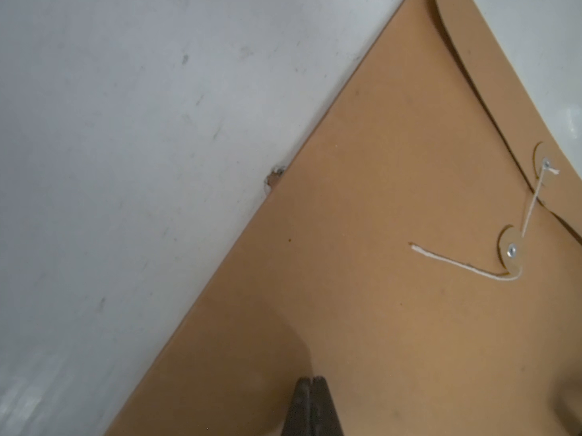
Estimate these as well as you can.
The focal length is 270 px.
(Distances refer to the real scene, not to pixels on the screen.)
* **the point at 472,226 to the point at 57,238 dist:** 16.6 cm
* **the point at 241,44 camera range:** 9.5 cm
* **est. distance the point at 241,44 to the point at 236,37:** 0.2 cm
